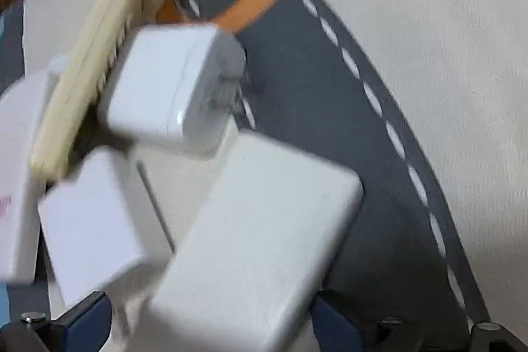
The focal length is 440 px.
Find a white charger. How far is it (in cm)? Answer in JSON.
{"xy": [171, 95], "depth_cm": 16.4}
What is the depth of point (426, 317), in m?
0.119
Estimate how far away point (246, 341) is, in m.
0.131
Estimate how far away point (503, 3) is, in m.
0.129
